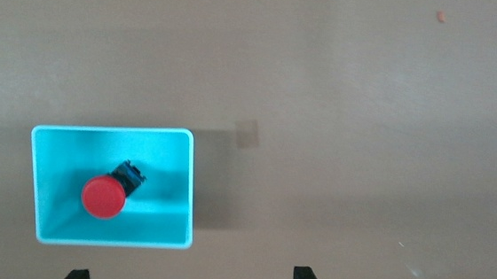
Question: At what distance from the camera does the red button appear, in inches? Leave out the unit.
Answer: 11.7

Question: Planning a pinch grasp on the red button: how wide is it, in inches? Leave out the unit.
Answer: 1.5

